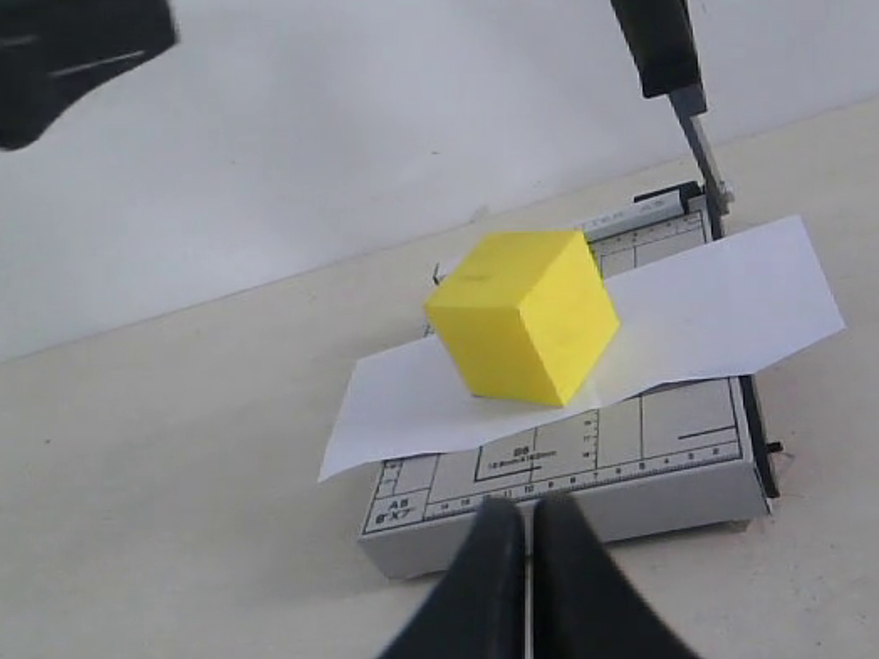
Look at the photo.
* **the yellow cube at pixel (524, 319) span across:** 8.0 centimetres
